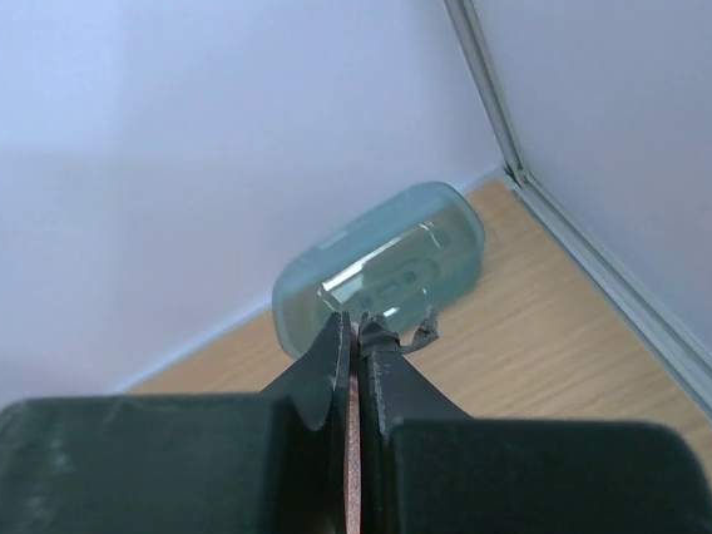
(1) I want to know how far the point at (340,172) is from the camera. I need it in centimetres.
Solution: around 84.6 cm
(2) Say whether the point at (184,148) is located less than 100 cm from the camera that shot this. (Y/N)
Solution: Y
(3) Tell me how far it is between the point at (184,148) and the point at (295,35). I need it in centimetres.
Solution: around 23.9 cm
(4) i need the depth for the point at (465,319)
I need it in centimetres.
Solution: around 71.7 cm
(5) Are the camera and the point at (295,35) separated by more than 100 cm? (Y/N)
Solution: N
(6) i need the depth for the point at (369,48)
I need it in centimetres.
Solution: around 73.0 cm
